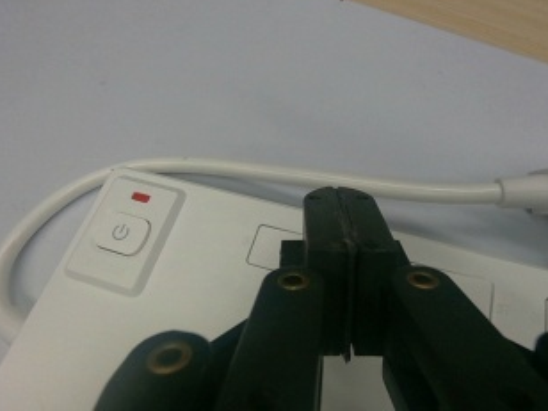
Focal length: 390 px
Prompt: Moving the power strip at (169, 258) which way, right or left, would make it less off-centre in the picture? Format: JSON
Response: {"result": "right"}

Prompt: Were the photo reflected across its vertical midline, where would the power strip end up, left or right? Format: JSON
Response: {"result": "right"}

